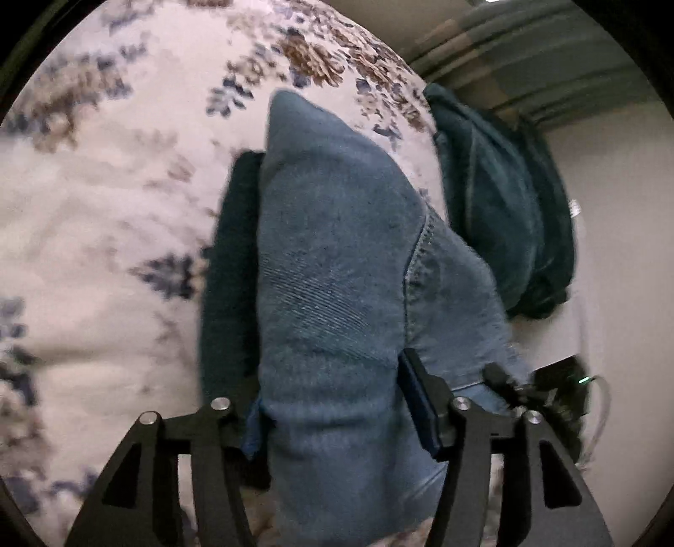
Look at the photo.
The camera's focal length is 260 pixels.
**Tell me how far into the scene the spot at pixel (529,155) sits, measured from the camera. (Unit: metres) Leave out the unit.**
0.568

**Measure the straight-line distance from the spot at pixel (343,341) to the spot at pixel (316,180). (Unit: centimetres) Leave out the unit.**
6.6

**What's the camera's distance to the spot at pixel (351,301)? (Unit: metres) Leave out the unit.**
0.098

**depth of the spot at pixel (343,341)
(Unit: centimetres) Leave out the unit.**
9.1

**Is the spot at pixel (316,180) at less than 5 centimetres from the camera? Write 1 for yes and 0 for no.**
0

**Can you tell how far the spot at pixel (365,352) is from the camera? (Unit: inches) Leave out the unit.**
3.8

